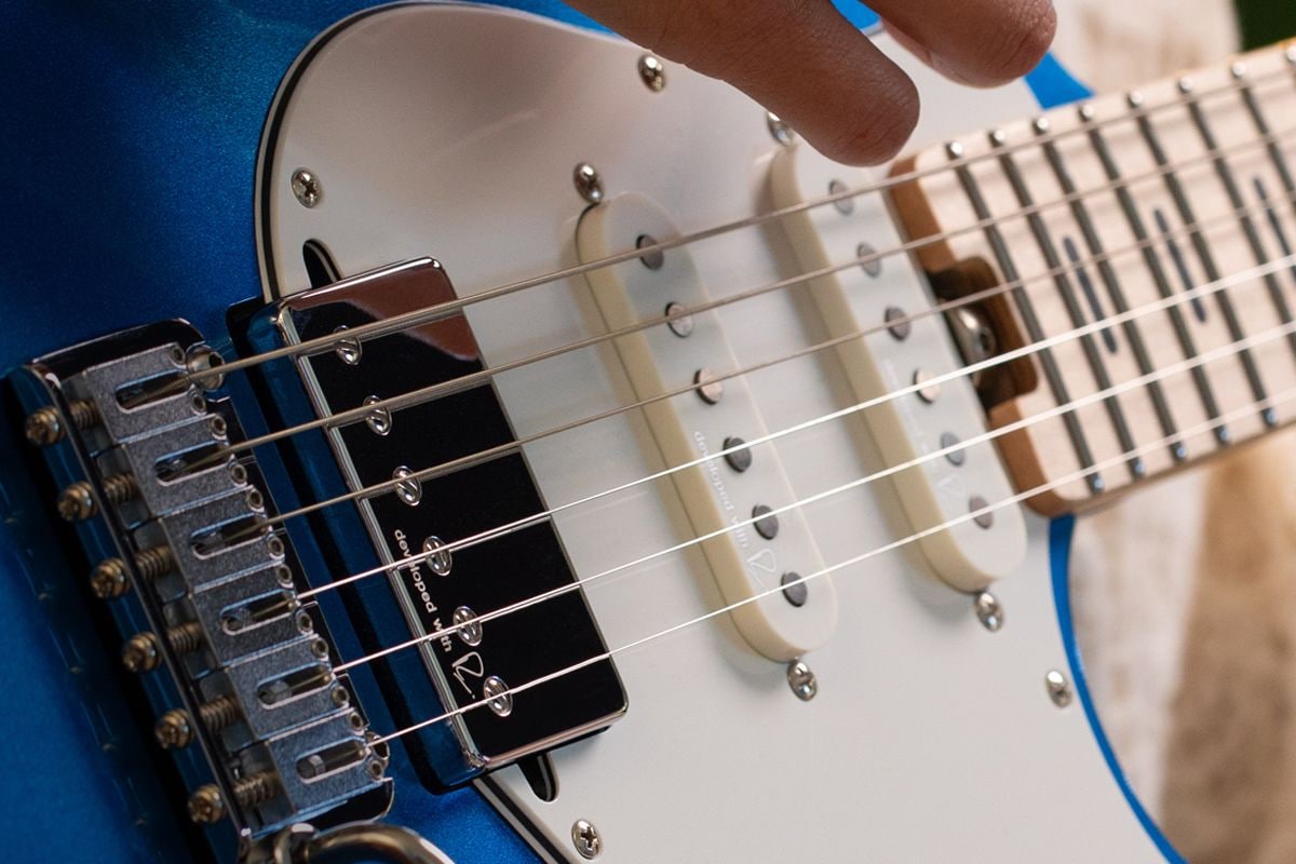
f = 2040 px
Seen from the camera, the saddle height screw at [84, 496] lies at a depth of 0.236 m.
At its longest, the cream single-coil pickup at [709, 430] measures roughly 0.068 m.
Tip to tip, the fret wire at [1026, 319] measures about 0.058 m.
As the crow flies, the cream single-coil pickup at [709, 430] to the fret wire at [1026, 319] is 0.062 m.
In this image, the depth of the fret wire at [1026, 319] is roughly 0.315 m.
